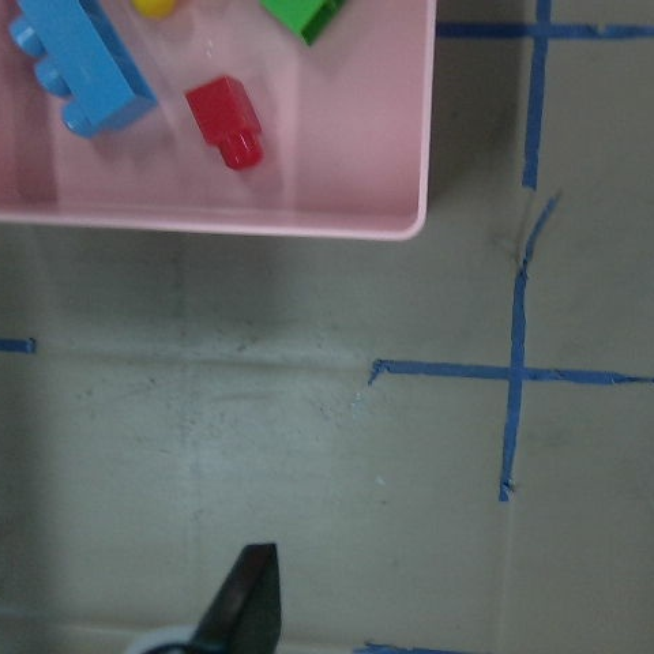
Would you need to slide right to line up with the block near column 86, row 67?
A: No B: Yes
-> A
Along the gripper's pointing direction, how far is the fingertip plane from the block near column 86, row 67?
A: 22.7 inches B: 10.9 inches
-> B
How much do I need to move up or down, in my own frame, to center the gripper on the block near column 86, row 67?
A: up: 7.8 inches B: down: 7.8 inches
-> A
